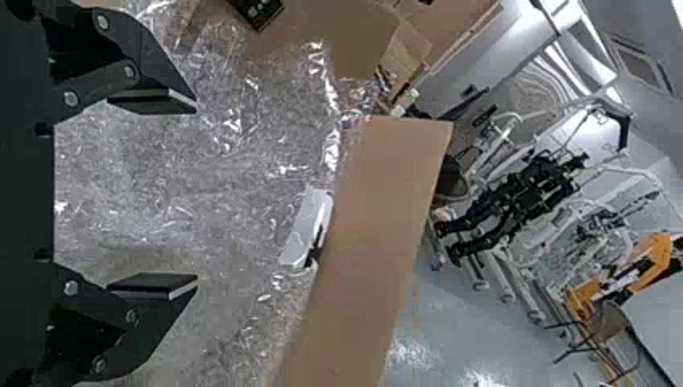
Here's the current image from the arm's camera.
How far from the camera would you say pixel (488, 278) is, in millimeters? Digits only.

3561

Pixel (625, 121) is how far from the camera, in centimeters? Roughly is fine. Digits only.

250

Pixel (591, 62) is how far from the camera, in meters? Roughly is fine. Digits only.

5.22

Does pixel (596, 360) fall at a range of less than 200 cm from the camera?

No

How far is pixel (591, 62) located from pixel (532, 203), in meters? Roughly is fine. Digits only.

3.77

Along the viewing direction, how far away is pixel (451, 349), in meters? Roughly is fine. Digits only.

2.27

